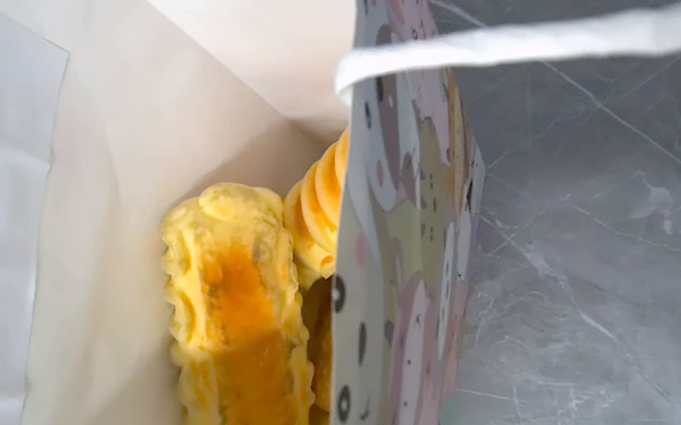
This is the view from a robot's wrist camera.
So how far is the ridged loaf located at 238,346 from the point at 346,298? Use centimetres.
Answer: 14.7
Of the ridged loaf located at 238,346 and the point at 660,289, which is a longer way from the camera?
Answer: point at 660,289
So is the point at 486,181 further from the camera than 58 centimetres, would you say?
Answer: No
Is it the point at 27,262 or the point at 596,249 that's closer to the camera?
Answer: point at 27,262
At what distance from the camera does the point at 562,89 appear? Use centimetres.
Answer: 34.1
What is the depth value of the point at 636,274? Use centimetres.
Answer: 30.6
